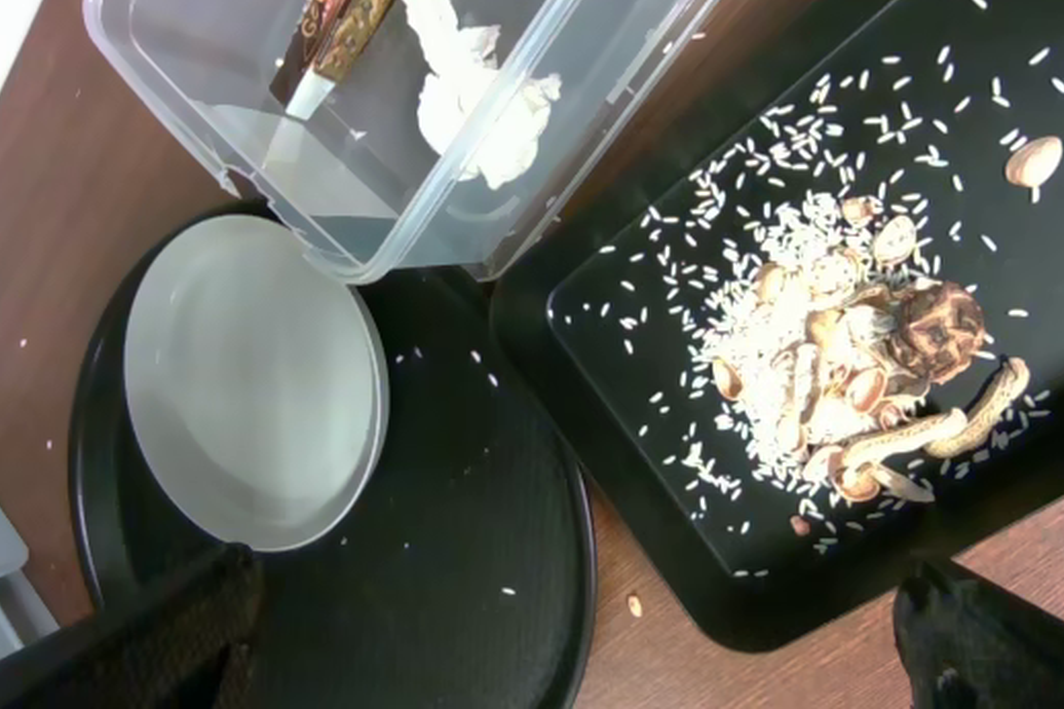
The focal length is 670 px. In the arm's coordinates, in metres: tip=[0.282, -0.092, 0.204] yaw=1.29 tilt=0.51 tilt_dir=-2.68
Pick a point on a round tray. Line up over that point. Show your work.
Round tray: pixel (428, 613)
Going straight down, the gripper lands at: (747, 390)
Error right in the picture ≈ -0.165 m
Error up in the picture ≈ -0.130 m
Picture right, in the arm's axes = (cos(yaw), sin(yaw)) = (cos(1.29), sin(1.29)) = (0.277, 0.961)
Picture up, in the arm's axes = (-sin(yaw), cos(yaw)) = (-0.961, 0.277)
Move = error right * picture right + error up * picture up = -0.165 * (0.277, 0.961) + (-0.130) * (-0.961, 0.277) = (0.079, -0.195) m
Target = tip + move = (0.282, -0.092) + (0.079, -0.195) = (0.361, -0.287) m
Length of the move = sqrt(0.079^2 + (-0.195)^2) = 0.210 m
Lined up before moving (within 0.02 m)? 0.210 >= 0.02, so no
